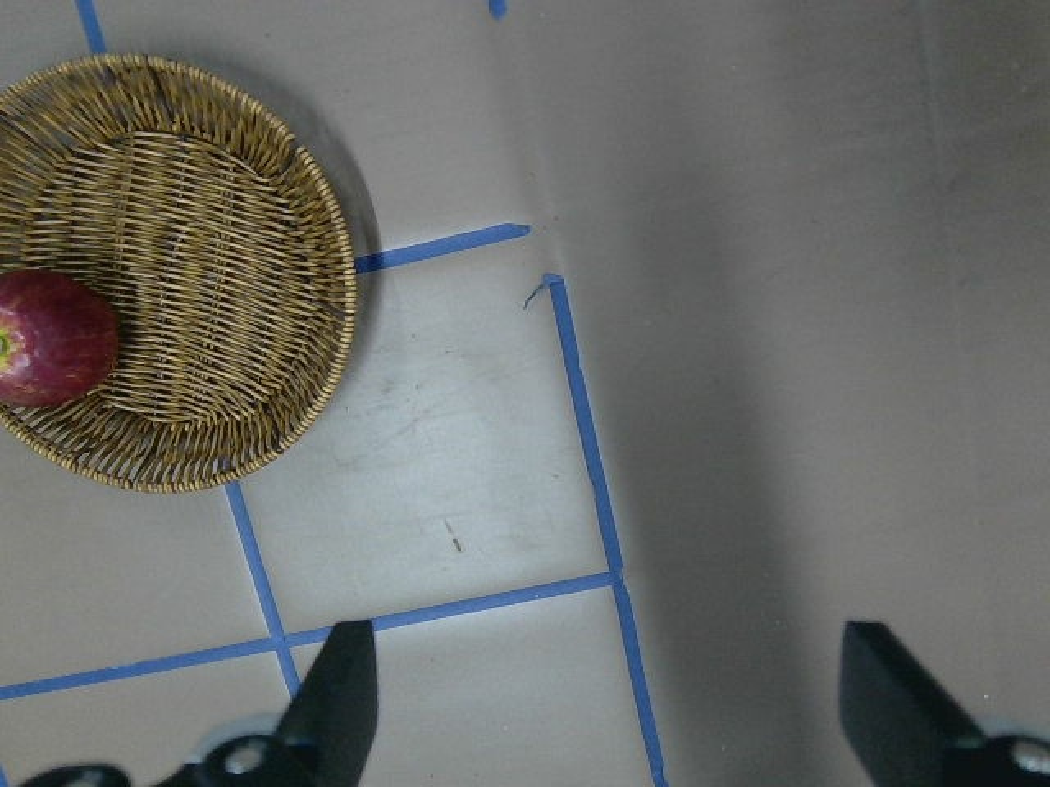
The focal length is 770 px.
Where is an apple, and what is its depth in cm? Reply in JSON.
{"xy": [56, 323], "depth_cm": 41.9}
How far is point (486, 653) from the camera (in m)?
0.53
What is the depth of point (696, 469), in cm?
49.8
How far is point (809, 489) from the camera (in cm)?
50.0
